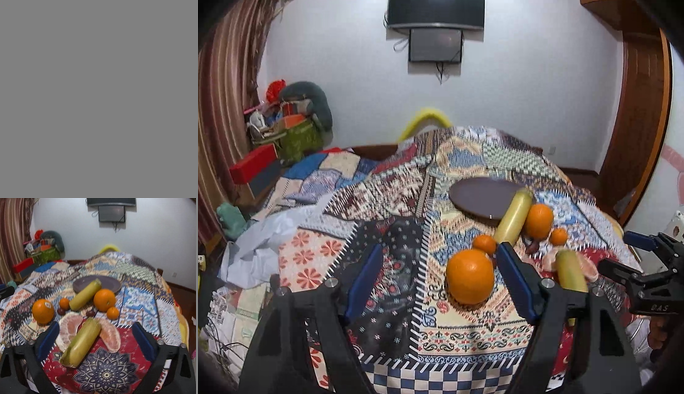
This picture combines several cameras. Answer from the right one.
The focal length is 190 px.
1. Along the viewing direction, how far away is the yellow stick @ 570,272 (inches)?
approximately 7 in
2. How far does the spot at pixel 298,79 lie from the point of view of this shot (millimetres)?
approximately 1085 mm
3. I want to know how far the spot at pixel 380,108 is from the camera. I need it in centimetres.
approximately 139 cm
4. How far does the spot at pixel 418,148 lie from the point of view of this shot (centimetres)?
approximately 70 cm
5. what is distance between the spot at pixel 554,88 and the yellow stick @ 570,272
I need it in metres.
approximately 1.81 m
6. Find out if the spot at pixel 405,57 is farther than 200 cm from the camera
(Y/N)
N
